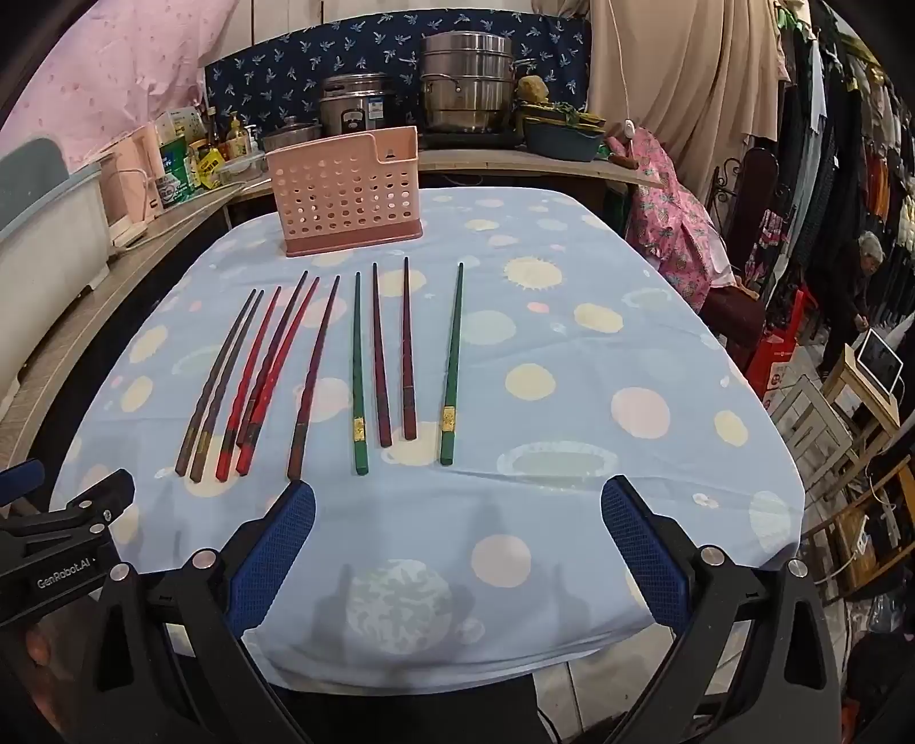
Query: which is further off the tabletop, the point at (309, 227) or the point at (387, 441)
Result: The point at (309, 227).
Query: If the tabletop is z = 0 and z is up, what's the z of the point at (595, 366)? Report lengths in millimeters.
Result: 0 mm.
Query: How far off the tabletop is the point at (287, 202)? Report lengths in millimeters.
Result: 75 mm.
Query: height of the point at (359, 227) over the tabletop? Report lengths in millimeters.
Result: 25 mm.
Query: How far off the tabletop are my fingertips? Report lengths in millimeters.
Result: 60 mm.
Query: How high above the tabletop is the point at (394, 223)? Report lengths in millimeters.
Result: 22 mm.
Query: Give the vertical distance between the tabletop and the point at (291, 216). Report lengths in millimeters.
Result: 55 mm.
